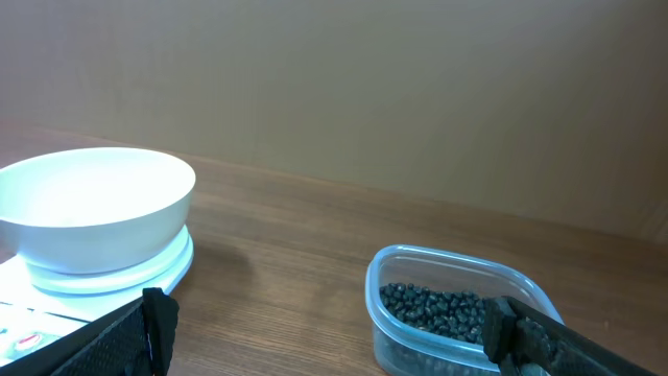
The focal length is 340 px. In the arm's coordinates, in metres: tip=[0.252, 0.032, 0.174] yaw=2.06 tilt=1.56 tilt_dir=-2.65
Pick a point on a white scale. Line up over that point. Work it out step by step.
White scale: pixel (79, 297)
Going straight down, the gripper lands: below the picture
Error right in the picture ≈ -0.195 m
Error up in the picture ≈ 0.147 m
Picture right, in the arm's axes = (cos(yaw), sin(yaw)) = (cos(2.06), sin(2.06)) = (-0.470, 0.883)
Picture up, in the arm's axes = (-sin(yaw), cos(yaw)) = (-0.883, -0.470)
Move = error right · picture right + error up · picture up = -0.195 · (-0.470, 0.883) + 0.147 · (-0.883, -0.470) = (-0.038, -0.241) m
Goal = tip + move = (0.252, 0.032) + (-0.038, -0.241) = (0.214, -0.209) m
Distance to move = √((-0.038)² + (-0.241)²) = 0.244 m
Already lined up (within 0.02 m)? 0.244 ≥ 0.02, so no
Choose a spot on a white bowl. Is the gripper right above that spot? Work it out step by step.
White bowl: pixel (96, 202)
Going straight down, the gripper lands: below the picture
Error right in the picture ≈ -0.249 m
Error up in the picture ≈ 0.262 m
Picture right, in the arm's axes = (cos(yaw), sin(yaw)) = (cos(2.06), sin(2.06)) = (-0.470, 0.883)
Picture up, in the arm's axes = (-sin(yaw), cos(yaw)) = (-0.883, -0.470)
Move = error right · picture right + error up · picture up = -0.249 · (-0.470, 0.883) + 0.262 · (-0.883, -0.470) = (-0.114, -0.343) m
Goal = tip + move = (0.252, 0.032) + (-0.114, -0.343) = (0.138, -0.311) m
Distance to move = √((-0.114)² + (-0.343)²) = 0.361 m
Lined up (within 0.02 m)? 0.361 ≥ 0.02, so no
